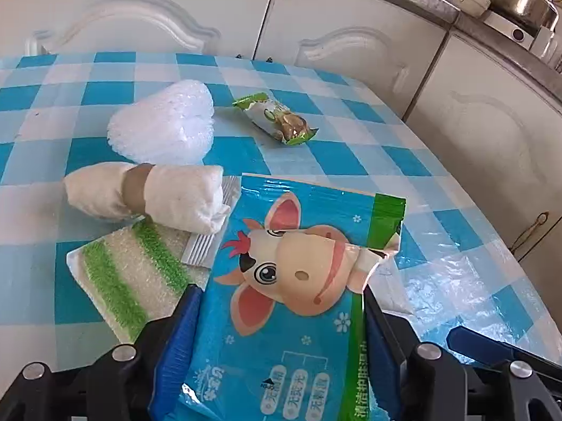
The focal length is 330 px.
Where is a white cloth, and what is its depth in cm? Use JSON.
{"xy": [182, 196], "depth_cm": 16.0}
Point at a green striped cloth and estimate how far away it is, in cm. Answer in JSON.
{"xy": [132, 275], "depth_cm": 15.2}
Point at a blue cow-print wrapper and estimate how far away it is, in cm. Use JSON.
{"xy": [277, 385], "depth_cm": 8.9}
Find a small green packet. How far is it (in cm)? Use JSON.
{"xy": [265, 112], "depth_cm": 30.7}
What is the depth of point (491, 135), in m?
0.524
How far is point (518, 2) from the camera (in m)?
0.526
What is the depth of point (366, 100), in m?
0.485
